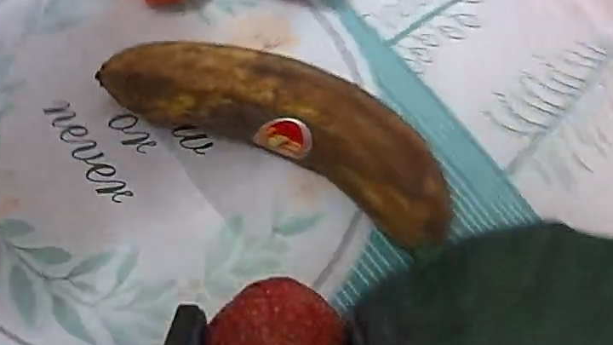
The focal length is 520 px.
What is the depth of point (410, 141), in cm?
18.0
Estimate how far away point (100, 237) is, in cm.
18.4
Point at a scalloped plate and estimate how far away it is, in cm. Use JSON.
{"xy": [564, 307], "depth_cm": 18.4}
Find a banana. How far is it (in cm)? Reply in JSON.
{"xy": [289, 107], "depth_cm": 17.7}
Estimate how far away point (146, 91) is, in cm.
18.1
